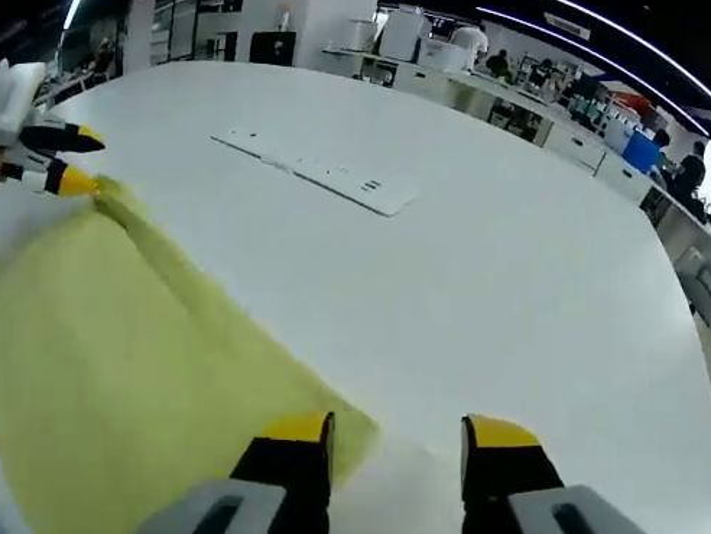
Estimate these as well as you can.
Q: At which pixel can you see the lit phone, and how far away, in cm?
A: no lit phone in view
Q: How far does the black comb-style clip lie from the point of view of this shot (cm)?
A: not in view
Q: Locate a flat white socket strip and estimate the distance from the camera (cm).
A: column 320, row 170, 31.8 cm
